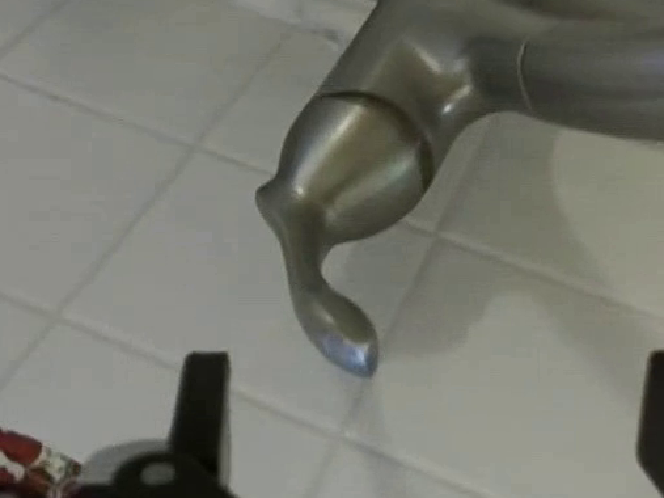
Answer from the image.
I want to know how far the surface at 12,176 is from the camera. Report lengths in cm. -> Roughly 38.8 cm
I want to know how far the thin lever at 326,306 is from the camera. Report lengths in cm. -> Roughly 29.6 cm
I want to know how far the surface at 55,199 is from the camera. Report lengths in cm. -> Roughly 38.2 cm
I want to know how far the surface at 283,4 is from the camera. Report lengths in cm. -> Roughly 48.8 cm
